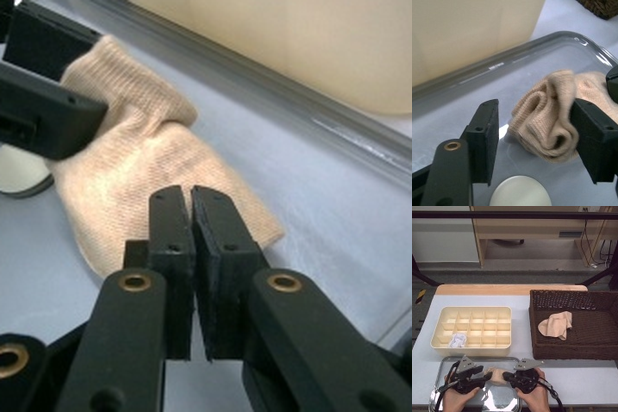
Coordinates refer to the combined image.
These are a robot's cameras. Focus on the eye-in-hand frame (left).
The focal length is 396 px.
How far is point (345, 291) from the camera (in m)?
0.113
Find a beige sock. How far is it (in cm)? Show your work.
Position in the image: (151, 169)
Edges: (72, 226), (195, 135)
Span in pixels = √((195 - 72)² + (226 - 135)²) = 153 px
Physical span ≈ 4.5 cm
Distance = focal length · physical span / span in pixels = 396 · 4.5 / 153 = 11.6 cm
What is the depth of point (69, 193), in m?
0.117
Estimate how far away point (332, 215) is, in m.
0.128
